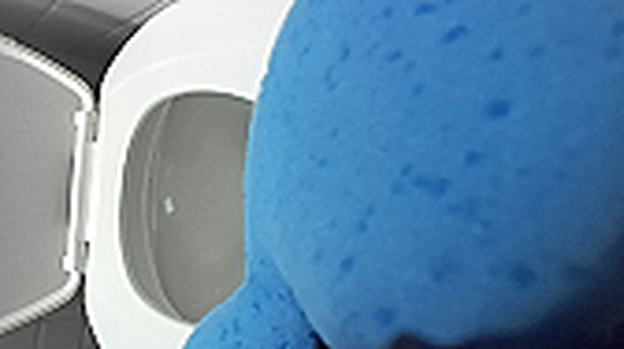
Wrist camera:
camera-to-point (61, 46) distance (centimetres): 65.3
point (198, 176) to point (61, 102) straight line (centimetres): 19.7
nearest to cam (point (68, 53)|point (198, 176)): point (198, 176)
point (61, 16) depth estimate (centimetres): 59.9
